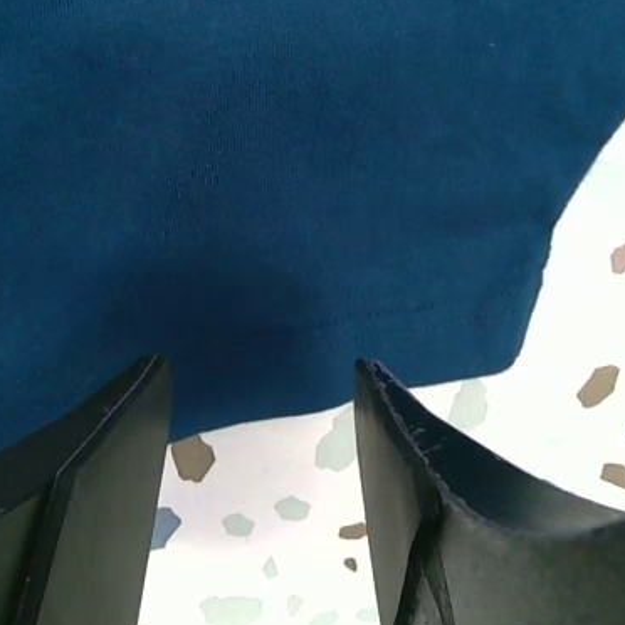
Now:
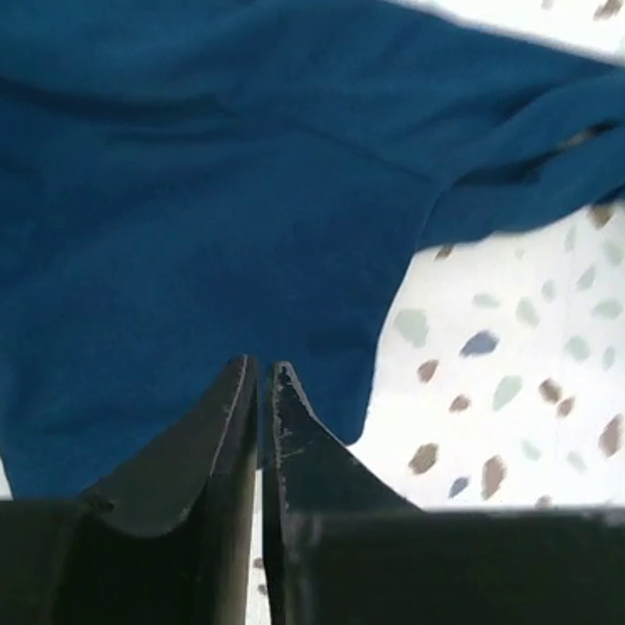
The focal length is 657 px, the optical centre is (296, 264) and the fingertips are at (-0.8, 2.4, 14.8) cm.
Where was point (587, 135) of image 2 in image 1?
out of view
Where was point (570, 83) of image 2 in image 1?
out of view
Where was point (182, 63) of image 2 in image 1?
out of view
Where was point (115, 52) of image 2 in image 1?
out of view
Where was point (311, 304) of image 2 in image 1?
[460, 147]
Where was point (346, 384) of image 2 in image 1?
[503, 280]
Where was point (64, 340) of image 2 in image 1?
[7, 223]
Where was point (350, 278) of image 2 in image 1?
[545, 94]
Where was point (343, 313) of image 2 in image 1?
[520, 162]
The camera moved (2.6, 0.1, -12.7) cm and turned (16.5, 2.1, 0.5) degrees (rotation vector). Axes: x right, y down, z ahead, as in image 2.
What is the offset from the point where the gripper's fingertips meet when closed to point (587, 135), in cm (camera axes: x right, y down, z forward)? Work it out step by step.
Same point in image 1: out of view, so can't triangulate
Estimated depth ≈ 31.3 cm
Right of the camera = (x - centre x) · depth / focal length = (587 - 296) · 31.3 / 657 = 13.9 cm
Down from the camera = (y - centre y) · depth / focal length = (135 - 264) · 31.3 / 657 = -6.1 cm
From the fingertips = (right, down, depth) - fingertips = (13.9, -6.1, 31.3) - (-0.8, 2.4, 14.8) = (14.7, -8.5, 16.5) cm
Is that point where the fingertips would close? no
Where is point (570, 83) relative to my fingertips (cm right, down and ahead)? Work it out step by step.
Same point in image 1: out of view, so can't triangulate
Estimated depth ≈ 30.8 cm
Right of the camera ≈ 13.0 cm
Down from the camera ≈ -8.6 cm
From the fingertips = (right, down, depth) - fingertips = (13.0, -8.6, 30.8) - (-0.8, 2.4, 14.8) = (13.8, -11.0, 16.0) cm
Is that point where the fingertips would close? no
